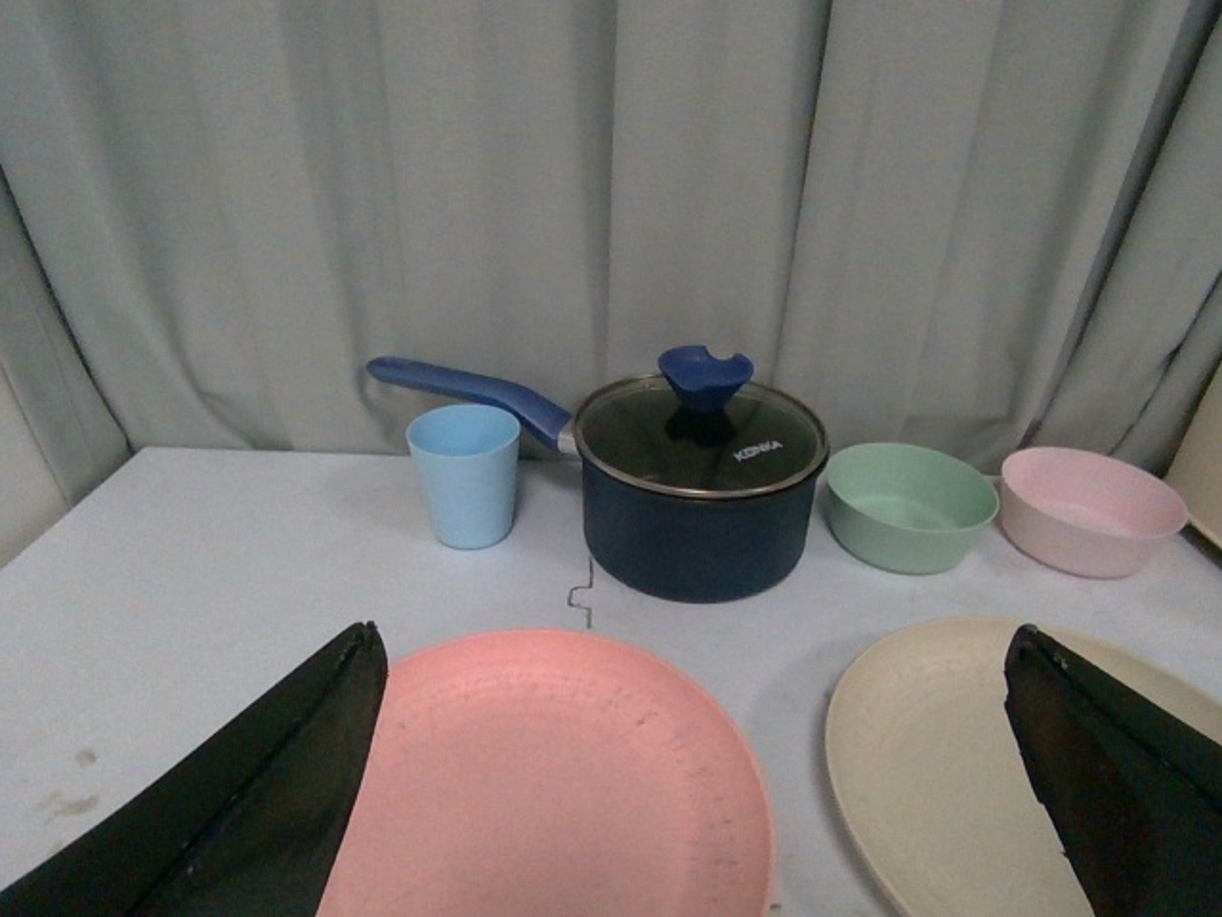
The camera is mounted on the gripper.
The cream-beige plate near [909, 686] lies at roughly 42.6 centimetres from the camera.
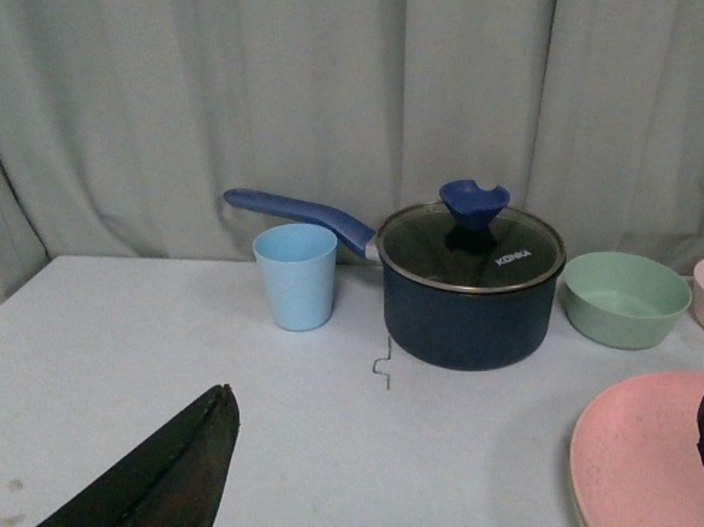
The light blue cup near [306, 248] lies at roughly 55.6 centimetres from the camera.
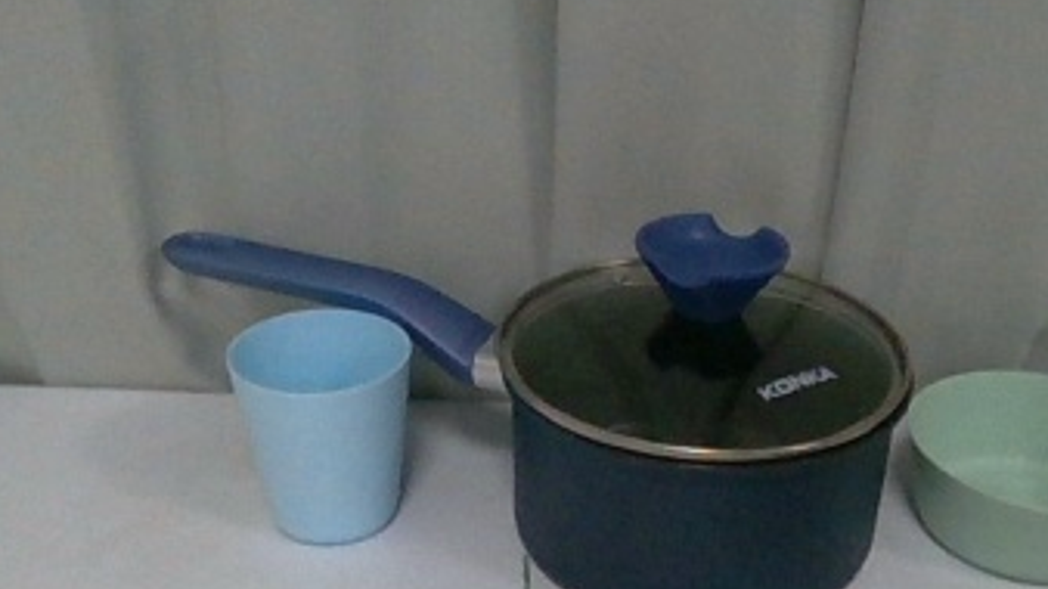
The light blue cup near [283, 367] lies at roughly 54.8 centimetres from the camera.
